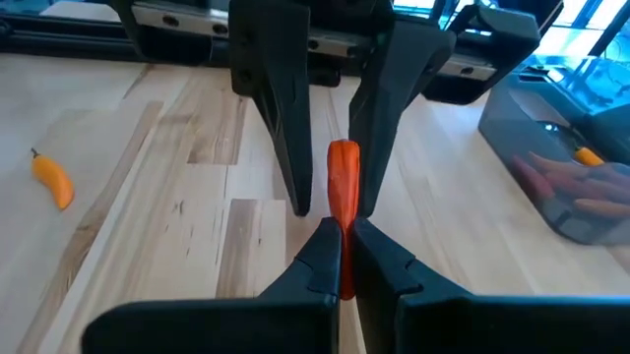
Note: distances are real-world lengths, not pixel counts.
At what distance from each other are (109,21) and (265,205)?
356 mm

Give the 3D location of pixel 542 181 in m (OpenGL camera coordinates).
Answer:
(0.196, -0.003, -0.279)

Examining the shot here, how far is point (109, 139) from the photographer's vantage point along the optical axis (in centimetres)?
29.0

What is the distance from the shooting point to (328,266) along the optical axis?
0.228ft

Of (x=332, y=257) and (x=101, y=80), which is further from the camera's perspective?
(x=101, y=80)

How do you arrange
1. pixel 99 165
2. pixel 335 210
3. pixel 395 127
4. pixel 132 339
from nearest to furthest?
pixel 132 339 → pixel 335 210 → pixel 395 127 → pixel 99 165

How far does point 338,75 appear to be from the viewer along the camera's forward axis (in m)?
0.169

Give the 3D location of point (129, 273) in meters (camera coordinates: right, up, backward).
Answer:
(-0.123, -0.062, -0.204)

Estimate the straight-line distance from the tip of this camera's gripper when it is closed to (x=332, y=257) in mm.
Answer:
36

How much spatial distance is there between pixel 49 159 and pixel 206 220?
0.137 m

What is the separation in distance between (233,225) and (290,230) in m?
0.043

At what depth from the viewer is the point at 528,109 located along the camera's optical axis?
1.353 feet

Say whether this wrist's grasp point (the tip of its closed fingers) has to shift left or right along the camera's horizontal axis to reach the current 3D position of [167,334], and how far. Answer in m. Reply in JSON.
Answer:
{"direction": "left", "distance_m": 0.027}

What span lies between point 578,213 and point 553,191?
0.085 ft

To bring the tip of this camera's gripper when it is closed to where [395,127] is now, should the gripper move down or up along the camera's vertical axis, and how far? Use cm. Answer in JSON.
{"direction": "up", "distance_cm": 3.9}

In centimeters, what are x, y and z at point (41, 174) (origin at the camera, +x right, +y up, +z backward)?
(-21.6, 0.3, -24.4)

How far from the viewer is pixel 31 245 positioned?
21.0 cm

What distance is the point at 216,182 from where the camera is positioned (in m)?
0.268

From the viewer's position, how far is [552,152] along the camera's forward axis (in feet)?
0.875

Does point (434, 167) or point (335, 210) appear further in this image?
point (434, 167)

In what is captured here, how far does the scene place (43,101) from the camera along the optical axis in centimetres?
31.8

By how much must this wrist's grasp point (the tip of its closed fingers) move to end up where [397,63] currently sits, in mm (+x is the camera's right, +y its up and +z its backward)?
(21, 65, -20)

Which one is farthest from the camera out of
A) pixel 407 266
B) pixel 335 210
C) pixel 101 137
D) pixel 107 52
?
pixel 107 52

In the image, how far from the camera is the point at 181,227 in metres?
0.233

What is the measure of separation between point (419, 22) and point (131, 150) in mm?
263

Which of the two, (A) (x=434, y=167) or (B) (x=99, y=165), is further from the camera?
(A) (x=434, y=167)

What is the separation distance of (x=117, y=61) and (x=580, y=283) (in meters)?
0.521
